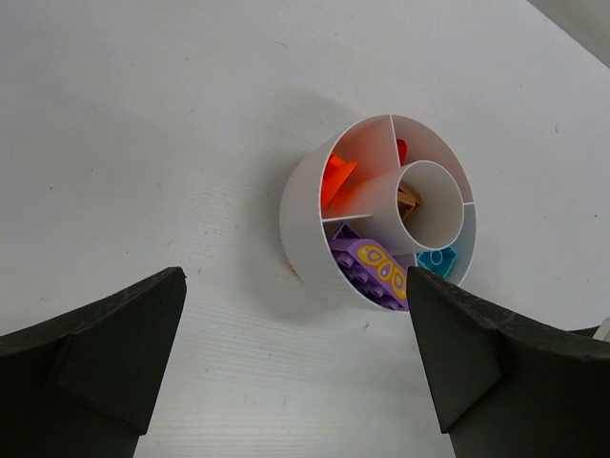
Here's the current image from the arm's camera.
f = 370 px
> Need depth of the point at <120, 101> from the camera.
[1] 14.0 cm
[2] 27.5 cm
2
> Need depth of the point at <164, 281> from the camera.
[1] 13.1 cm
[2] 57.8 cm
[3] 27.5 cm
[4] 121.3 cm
1
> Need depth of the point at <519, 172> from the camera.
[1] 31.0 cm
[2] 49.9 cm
2
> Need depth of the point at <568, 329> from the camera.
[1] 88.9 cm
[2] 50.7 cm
2
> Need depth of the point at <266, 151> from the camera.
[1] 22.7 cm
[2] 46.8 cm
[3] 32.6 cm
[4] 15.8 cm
3
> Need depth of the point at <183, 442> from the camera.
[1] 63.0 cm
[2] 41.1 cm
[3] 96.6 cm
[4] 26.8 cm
4
